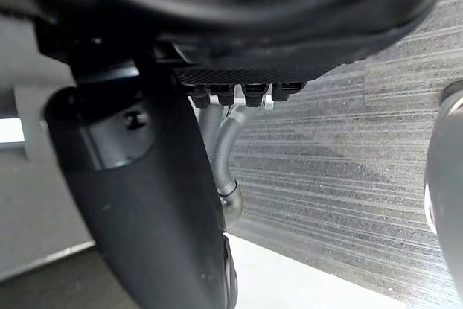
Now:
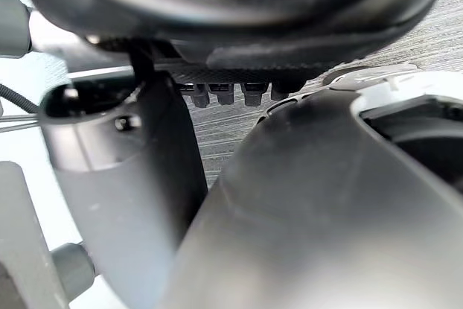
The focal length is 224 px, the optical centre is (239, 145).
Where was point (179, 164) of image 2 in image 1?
on the gripper
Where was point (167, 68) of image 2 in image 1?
on the gripper
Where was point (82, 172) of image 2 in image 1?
moved
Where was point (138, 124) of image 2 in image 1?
moved
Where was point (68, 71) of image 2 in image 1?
moved
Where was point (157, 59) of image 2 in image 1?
on the gripper
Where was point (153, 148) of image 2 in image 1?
on the gripper
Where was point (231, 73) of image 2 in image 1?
on the gripper
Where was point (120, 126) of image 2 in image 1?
moved
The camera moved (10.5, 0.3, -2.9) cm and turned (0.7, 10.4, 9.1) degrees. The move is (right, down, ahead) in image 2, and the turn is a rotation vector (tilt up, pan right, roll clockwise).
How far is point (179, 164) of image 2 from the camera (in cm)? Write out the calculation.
Match in image 1: it moves with the camera, so can't triangulate
Estimated depth ≈ 6.0 cm
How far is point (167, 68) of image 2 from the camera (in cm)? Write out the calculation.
Match in image 1: it moves with the camera, so can't triangulate
Estimated depth ≈ 6.8 cm
